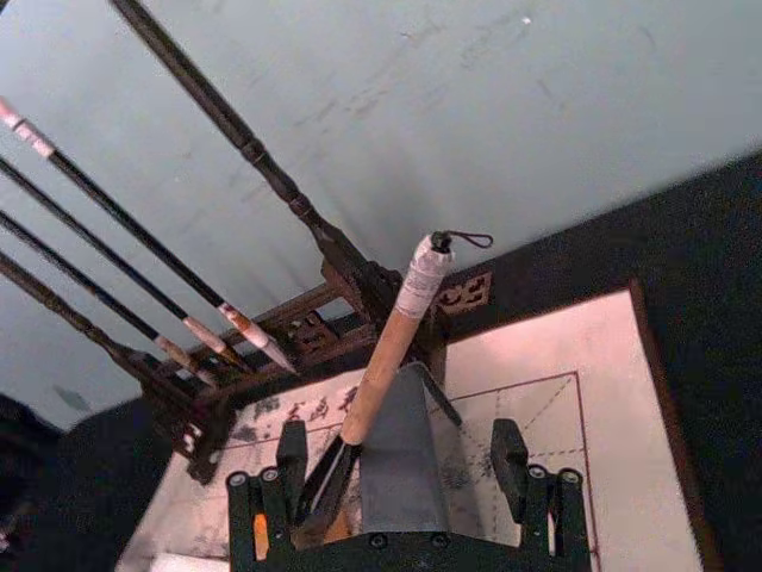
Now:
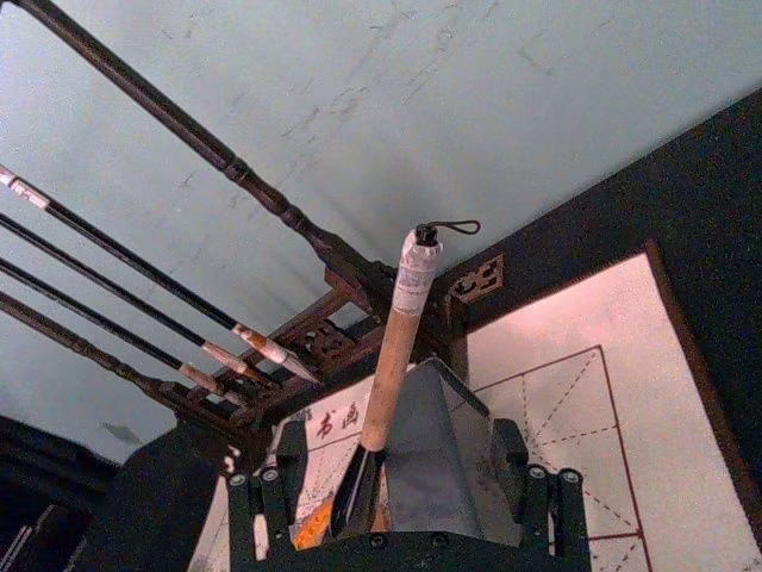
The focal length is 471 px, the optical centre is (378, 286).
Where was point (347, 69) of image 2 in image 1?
[370, 70]
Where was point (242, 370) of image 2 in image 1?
[220, 349]
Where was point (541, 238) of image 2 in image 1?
[530, 263]
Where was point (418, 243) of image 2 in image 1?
[433, 249]
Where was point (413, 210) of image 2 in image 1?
[410, 216]
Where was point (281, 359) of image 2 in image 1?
[262, 344]
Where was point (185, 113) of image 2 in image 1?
[211, 86]
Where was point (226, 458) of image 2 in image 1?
[186, 436]
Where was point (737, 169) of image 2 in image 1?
[721, 226]
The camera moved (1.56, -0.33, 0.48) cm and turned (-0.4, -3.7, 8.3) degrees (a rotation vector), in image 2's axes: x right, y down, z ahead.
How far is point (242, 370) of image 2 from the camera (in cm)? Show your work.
In image 1: (220, 349)
Lens distortion: small
With the camera's turn undone = (220, 349) rotated by (0.4, 3.7, -8.3) degrees = (263, 364)
Parallax in x = 263 - 242 = 21 px
Pixels from centre = 263 - 378 = -115 px
Depth = (focal length × move right - pixels from centre × move ahead) / parallax = (471 × 1.56 - (-115) × 0.48) / 21 = (734.76 - (-55.2)) / 21 = 789.96 / 21 = 37.6 cm
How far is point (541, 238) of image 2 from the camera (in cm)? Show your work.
In image 1: (530, 263)
Lens distortion: small
With the camera's turn undone = (530, 263) rotated by (0.4, 3.7, -8.3) degrees = (559, 235)
Parallax in x = 559 - 541 = 18 px
Pixels from centre = 559 - 378 = 181 px
Depth = (focal length × move right - pixels from centre × move ahead) / parallax = (471 × 1.56 - 181 × 0.48) / 18 = (734.76 - 86.88) / 18 = 647.88 / 18 = 36.0 cm
